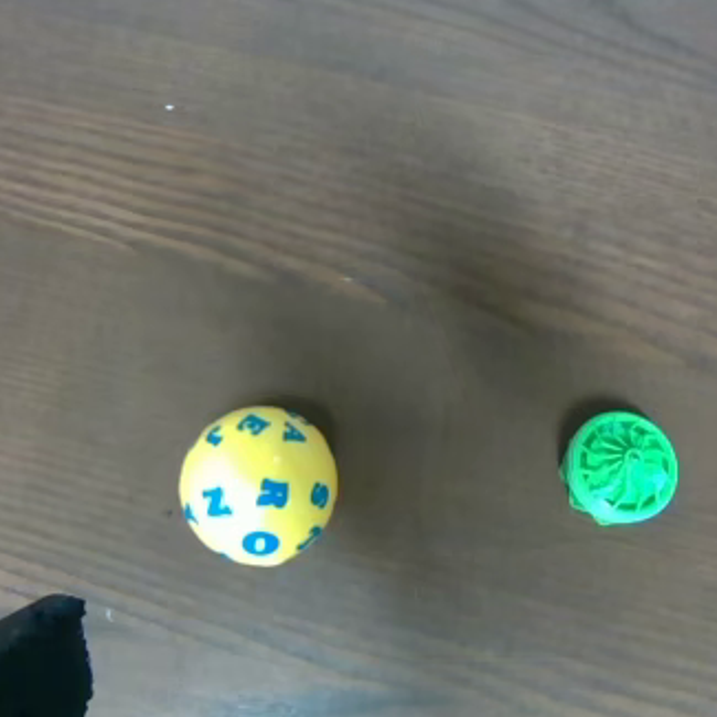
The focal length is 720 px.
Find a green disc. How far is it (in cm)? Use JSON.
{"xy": [618, 466], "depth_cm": 32.6}
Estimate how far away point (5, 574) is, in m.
0.317
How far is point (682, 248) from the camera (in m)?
0.404
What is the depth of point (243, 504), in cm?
27.6
